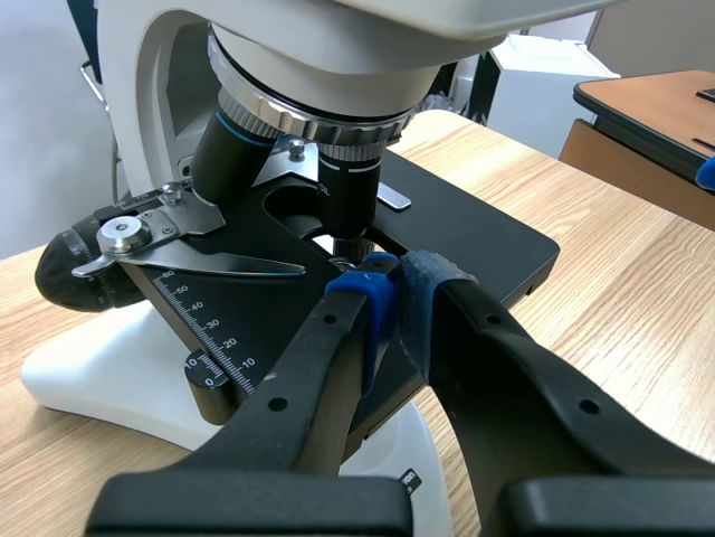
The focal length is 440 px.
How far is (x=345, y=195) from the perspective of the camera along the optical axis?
155 mm

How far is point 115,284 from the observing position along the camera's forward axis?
8.86 inches

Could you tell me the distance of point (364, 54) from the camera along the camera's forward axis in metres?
0.100

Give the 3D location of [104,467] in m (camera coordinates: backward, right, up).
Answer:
(-0.282, -0.167, -0.124)

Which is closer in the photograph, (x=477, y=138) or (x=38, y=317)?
(x=38, y=317)

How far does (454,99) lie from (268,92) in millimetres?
1990

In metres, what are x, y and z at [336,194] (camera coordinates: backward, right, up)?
(-0.155, -0.009, 0.029)

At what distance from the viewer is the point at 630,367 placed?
1.208ft

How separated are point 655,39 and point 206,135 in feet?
6.860

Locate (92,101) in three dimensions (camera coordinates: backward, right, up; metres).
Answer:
(-1.221, -0.756, 0.492)

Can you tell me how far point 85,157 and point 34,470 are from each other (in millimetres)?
1254

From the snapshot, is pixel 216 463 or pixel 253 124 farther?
pixel 253 124

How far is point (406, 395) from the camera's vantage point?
0.138 metres

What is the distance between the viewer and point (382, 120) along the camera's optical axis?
128mm

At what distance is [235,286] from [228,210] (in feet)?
0.149

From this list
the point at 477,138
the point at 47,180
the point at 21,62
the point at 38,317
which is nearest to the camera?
the point at 38,317

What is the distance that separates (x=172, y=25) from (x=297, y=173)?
7.7 centimetres

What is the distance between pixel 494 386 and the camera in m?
0.086

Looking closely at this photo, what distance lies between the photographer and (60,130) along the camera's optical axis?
3.934 feet

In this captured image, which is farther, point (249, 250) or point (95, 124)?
point (95, 124)

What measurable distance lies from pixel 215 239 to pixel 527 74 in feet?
5.037

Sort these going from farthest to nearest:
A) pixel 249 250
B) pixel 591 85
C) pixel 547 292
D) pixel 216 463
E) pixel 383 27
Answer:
1. pixel 591 85
2. pixel 547 292
3. pixel 249 250
4. pixel 383 27
5. pixel 216 463

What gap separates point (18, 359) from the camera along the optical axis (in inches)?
13.26
